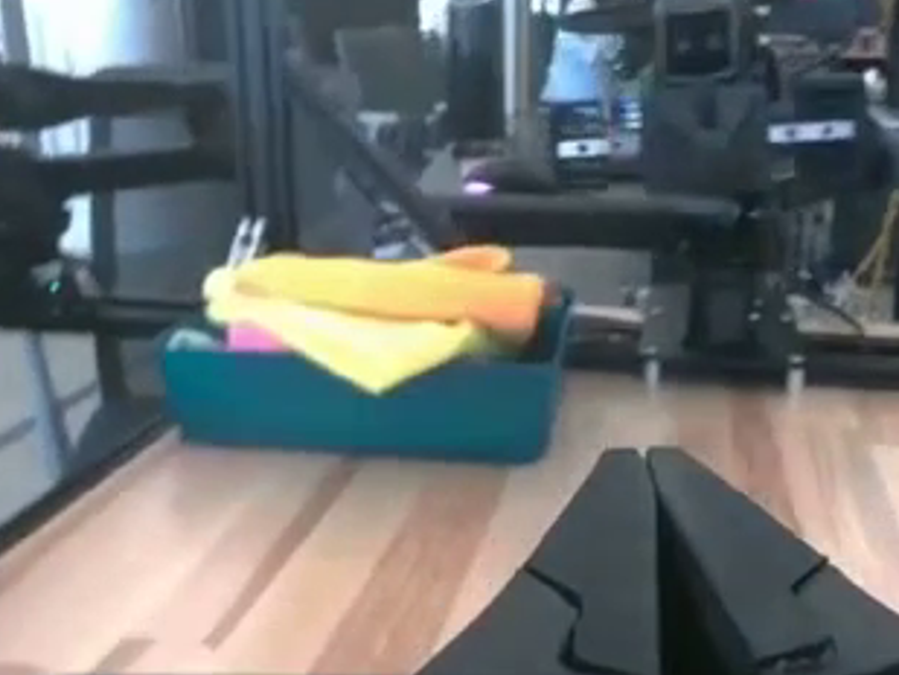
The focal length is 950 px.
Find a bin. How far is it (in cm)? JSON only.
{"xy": [370, 411], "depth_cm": 57.2}
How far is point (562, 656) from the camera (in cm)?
6.1
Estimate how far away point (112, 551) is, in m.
0.475
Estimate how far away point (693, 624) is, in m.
0.076
